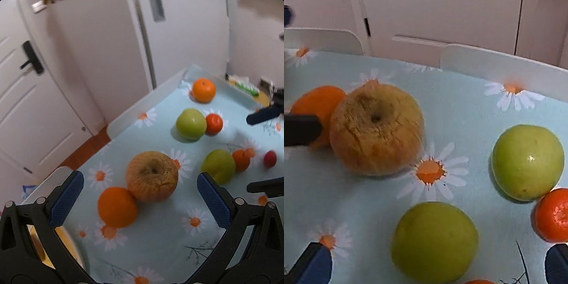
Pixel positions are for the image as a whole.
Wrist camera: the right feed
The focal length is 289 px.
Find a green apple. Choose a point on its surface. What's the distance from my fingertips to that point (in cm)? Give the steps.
Where the fingertips would meet: at (438, 248), depth: about 12.9 cm
Green apple: at (434, 242), depth: about 15.3 cm
Ahead = object depth - fingertip depth = 15.3 - 12.9 = 2.4 cm
Right of the fingertips: about -0.2 cm
Down from the fingertips: about 0.3 cm
Total distance = sqrt(ahead^2 + right^2 + down^2) = sqrt(2.4^2 + (-0.2)^2 + 0.3^2) = 2.4 cm
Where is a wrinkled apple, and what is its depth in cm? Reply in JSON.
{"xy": [377, 131], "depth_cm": 19.1}
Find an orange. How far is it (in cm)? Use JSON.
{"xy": [315, 105], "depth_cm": 22.2}
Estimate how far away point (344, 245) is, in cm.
20.2
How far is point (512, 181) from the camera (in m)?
0.191
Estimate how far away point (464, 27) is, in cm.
115.7
